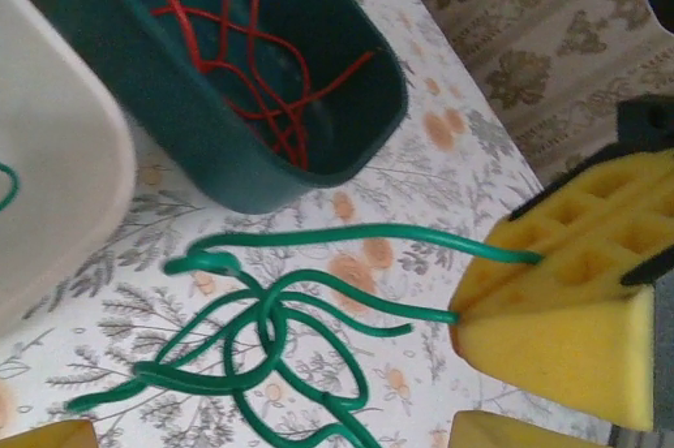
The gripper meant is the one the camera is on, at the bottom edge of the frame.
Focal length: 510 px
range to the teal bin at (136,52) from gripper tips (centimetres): 19.7
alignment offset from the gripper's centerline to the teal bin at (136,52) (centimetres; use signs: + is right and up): (-6.1, 5.5)
